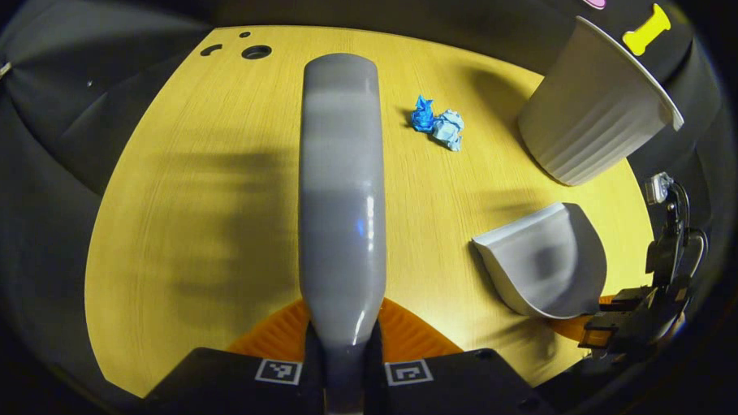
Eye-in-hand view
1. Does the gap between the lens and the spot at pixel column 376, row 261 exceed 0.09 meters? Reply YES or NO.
YES
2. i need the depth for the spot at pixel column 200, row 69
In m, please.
0.314 meters
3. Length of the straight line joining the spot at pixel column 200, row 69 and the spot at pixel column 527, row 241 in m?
0.586 meters
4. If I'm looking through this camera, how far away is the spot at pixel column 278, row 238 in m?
0.242 meters
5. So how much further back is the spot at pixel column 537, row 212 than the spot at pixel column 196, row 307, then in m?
0.128 meters
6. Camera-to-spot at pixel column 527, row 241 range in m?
0.291 meters
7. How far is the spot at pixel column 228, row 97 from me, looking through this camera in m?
0.300 meters
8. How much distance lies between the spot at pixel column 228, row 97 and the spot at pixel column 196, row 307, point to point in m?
0.312 meters
